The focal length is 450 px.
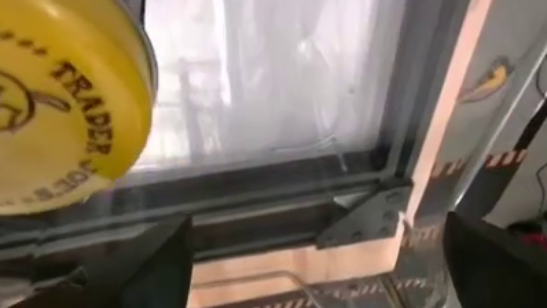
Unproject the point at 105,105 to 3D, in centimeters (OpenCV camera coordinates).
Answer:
(-3.1, -0.9, 8.4)

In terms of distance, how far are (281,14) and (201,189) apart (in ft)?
0.389

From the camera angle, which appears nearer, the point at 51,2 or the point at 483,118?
the point at 51,2

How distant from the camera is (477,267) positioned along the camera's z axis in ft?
0.299

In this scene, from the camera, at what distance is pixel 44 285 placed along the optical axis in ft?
1.008

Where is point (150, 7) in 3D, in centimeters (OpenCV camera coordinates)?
(-4.9, -5.9, 18.3)

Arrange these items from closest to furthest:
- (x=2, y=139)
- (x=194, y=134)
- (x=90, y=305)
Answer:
1. (x=90, y=305)
2. (x=2, y=139)
3. (x=194, y=134)

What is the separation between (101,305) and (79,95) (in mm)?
38

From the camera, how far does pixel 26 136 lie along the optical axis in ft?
0.283

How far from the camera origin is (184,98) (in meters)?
0.221

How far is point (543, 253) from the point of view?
3.15 inches

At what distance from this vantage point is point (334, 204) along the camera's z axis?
29.4 cm

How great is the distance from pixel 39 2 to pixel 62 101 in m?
0.018

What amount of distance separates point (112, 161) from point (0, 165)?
21 millimetres

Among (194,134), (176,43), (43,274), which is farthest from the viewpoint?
(43,274)

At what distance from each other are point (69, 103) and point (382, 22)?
16.4 cm

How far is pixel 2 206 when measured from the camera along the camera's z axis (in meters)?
0.101

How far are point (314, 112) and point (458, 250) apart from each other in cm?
15.4

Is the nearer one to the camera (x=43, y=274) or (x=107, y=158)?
(x=107, y=158)

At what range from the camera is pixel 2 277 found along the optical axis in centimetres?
29.6

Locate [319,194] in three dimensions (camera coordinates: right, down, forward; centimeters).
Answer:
(3.0, 2.6, 28.9)

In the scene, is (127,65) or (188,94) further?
(188,94)

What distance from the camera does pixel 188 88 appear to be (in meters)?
0.217
